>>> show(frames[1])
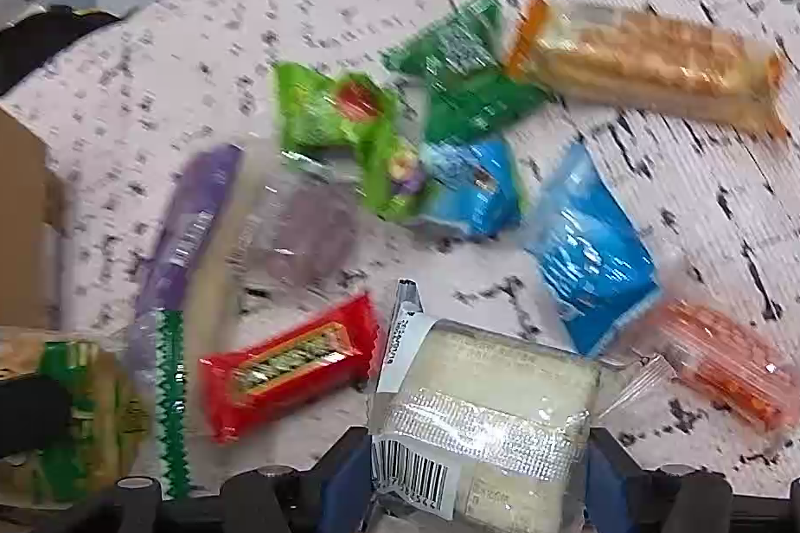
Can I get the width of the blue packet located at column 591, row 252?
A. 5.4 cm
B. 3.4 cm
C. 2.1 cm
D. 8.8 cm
B
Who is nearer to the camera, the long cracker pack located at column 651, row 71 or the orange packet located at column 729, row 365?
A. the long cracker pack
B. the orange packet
B
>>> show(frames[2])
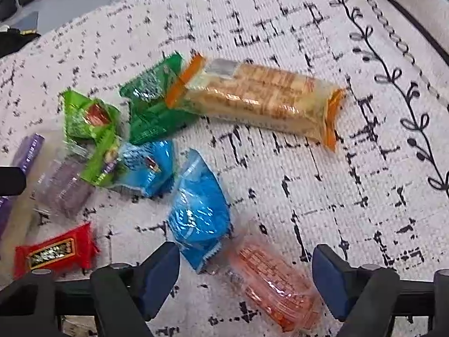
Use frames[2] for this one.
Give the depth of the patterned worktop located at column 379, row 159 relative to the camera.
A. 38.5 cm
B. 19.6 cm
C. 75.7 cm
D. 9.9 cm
B
